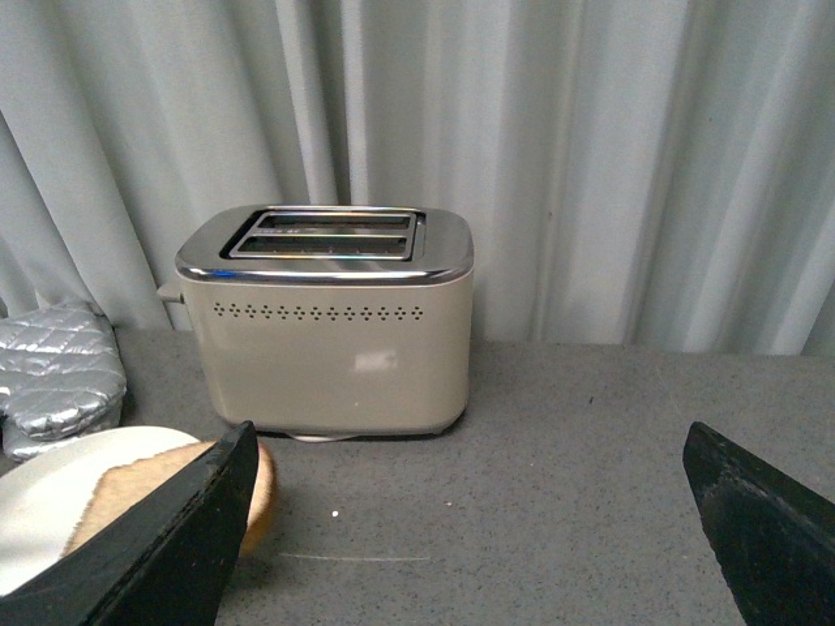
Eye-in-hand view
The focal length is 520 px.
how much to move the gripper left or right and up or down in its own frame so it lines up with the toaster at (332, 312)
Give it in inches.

It's 3.0 in to the left and 5.2 in down.

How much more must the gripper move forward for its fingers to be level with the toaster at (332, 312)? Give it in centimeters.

Approximately 28.3 cm.

